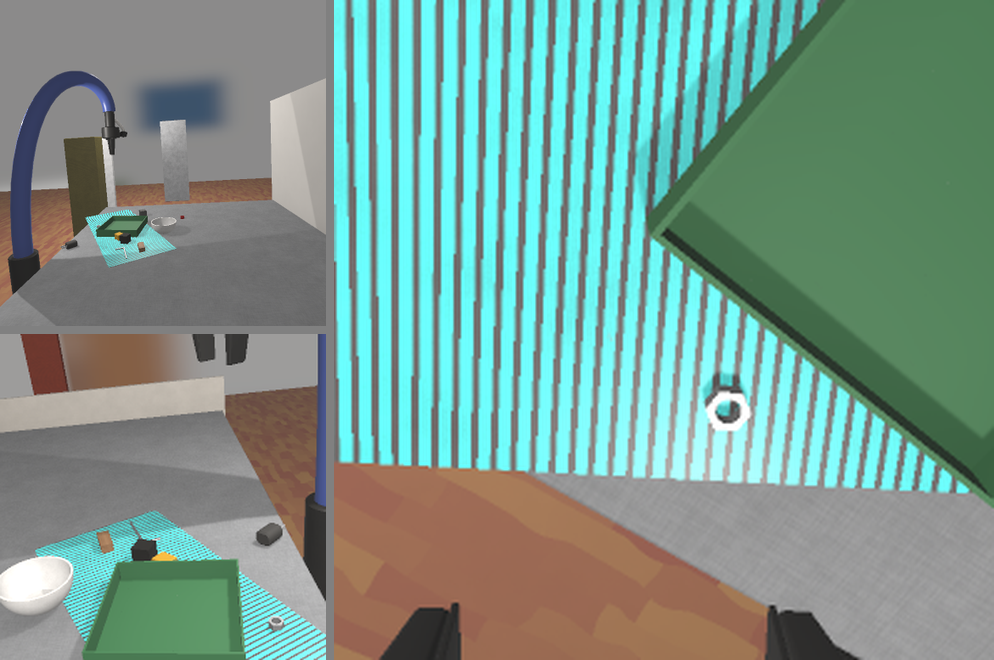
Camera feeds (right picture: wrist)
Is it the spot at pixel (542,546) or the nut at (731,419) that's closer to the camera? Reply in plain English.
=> The nut at (731,419) is nearer.
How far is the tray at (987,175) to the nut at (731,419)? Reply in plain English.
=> Best guess: 13.6 cm.
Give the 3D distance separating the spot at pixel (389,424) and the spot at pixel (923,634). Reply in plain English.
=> Around 25.0 cm.
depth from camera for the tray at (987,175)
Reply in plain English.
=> Maybe 40.4 cm.
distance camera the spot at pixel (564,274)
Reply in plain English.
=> Estimated at 40.9 cm.
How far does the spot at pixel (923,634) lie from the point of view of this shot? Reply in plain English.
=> Roughly 47.2 cm.
